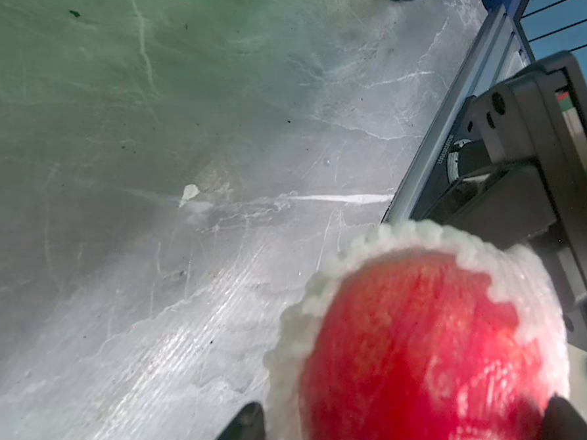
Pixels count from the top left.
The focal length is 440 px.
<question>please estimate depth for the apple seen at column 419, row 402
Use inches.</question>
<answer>3.6 in</answer>
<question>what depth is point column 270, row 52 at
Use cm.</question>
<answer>29.5 cm</answer>
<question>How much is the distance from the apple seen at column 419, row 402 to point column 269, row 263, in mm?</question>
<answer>194 mm</answer>
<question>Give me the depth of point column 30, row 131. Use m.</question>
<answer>0.215 m</answer>
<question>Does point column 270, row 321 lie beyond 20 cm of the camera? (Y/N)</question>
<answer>Y</answer>
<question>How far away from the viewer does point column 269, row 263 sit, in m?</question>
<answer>0.280 m</answer>
